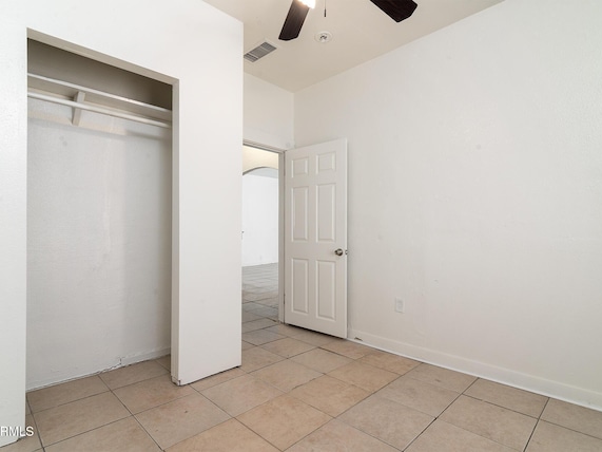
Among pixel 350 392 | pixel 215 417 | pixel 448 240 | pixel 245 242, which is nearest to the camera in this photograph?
pixel 215 417

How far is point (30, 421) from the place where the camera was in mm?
1896

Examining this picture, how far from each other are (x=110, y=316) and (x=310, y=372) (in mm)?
1715

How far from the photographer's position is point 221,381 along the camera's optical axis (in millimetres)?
2481

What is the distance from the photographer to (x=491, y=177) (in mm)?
2609

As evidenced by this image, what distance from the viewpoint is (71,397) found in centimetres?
219

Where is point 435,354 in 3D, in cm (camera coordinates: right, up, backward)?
(118, -113, -287)

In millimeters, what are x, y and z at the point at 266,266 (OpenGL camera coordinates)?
(-1080, -1252, -9989)

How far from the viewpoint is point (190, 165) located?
7.99 feet

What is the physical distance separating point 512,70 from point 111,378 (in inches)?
153

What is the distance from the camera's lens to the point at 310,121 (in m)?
3.94

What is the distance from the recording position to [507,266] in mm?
2540

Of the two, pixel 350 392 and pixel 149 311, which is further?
pixel 149 311

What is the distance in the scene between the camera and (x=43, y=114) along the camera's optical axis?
2.31m

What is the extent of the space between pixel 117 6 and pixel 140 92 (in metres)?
0.84

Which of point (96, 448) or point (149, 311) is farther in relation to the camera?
point (149, 311)

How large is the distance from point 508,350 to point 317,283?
1.85 meters

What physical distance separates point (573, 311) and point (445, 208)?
1122 mm

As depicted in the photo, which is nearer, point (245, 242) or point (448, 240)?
point (448, 240)

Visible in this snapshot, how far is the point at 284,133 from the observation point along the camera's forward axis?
400 cm

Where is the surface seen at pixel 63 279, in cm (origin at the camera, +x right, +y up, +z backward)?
(-179, -40, -242)

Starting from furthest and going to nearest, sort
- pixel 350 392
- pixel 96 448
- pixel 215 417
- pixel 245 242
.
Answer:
1. pixel 245 242
2. pixel 350 392
3. pixel 215 417
4. pixel 96 448

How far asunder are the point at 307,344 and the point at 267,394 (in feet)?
3.58
